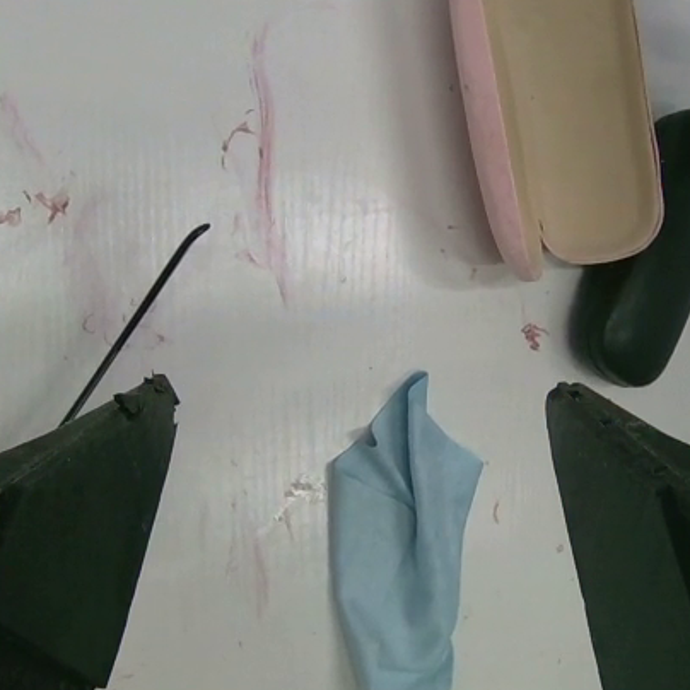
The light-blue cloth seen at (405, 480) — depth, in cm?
about 30.4 cm
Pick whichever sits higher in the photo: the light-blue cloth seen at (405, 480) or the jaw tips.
the jaw tips
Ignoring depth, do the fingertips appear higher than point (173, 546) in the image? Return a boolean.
true
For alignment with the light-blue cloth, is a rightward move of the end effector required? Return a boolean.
true
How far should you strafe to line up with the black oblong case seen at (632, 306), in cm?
right by 12.8 cm
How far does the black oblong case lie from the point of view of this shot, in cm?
about 33.6 cm
